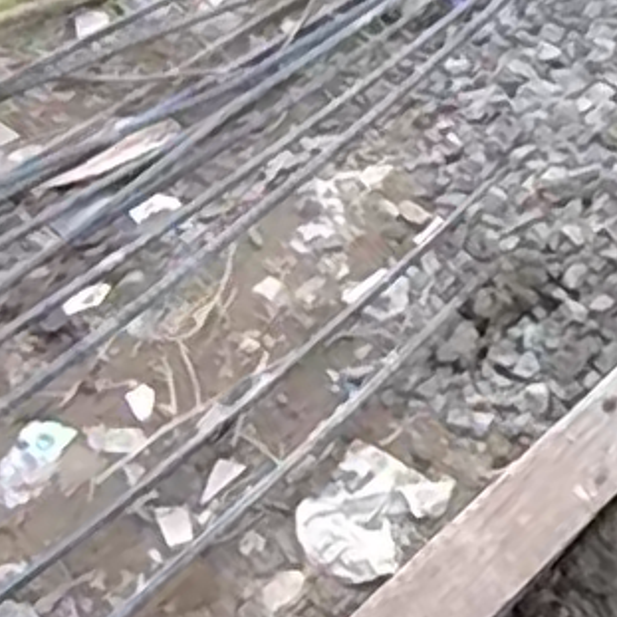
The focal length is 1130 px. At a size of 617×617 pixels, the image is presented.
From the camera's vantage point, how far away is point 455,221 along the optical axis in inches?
42.46

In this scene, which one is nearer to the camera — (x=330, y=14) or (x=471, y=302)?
(x=471, y=302)

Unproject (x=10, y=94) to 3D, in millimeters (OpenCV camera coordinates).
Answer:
(-319, -229, 1184)

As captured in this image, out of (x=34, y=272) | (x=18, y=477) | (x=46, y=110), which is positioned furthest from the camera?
(x=46, y=110)

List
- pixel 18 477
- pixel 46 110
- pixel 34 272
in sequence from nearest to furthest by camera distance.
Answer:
1. pixel 18 477
2. pixel 34 272
3. pixel 46 110

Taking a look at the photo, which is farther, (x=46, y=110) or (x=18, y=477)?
(x=46, y=110)

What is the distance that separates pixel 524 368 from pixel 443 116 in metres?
0.32

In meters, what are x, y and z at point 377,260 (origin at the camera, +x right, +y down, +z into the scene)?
(0.066, -0.046, 1.079)

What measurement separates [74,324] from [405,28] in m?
0.51

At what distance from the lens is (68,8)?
50.26 inches

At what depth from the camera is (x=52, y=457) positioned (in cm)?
95.0

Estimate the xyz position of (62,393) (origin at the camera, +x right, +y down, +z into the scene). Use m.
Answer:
(-0.213, 0.073, 0.980)

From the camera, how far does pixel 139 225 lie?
1.09 metres

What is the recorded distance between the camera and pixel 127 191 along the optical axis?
3.597ft

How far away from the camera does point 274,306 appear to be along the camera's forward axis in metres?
1.05

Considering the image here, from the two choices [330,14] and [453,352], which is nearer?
[453,352]

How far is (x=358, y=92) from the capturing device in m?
1.17

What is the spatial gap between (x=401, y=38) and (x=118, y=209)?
386 millimetres

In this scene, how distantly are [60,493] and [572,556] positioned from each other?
1.325ft

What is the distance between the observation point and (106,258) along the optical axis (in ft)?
3.42

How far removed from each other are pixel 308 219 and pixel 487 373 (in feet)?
0.78

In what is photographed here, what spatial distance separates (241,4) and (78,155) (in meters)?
0.29

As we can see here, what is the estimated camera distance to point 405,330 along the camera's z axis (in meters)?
1.03
